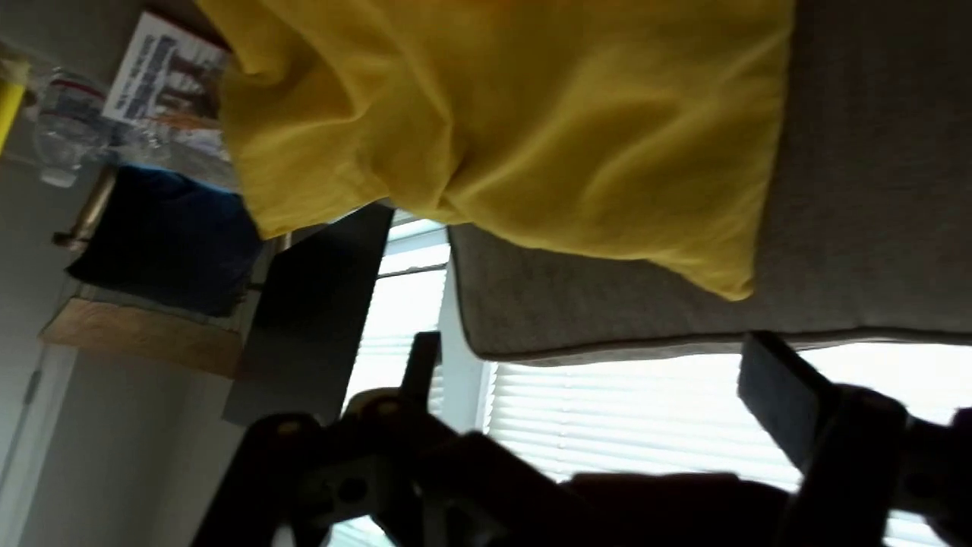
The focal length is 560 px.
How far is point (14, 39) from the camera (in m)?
0.414
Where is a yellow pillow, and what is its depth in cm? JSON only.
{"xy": [531, 129], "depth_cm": 30.2}
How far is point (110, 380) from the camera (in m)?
2.175
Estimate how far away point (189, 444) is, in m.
2.365
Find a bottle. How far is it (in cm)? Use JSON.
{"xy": [68, 125], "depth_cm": 57.9}
